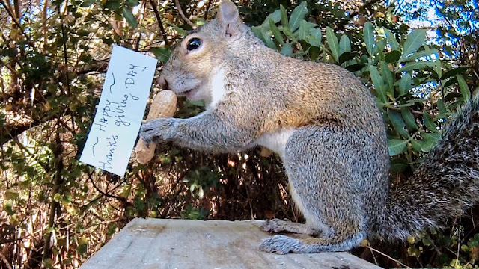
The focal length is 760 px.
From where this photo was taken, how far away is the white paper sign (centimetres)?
44.2 cm
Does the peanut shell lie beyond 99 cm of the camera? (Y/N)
N
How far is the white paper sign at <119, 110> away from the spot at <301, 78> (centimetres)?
12.5 cm
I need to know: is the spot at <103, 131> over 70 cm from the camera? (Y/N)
N
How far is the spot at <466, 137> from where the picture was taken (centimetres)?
45.8 cm
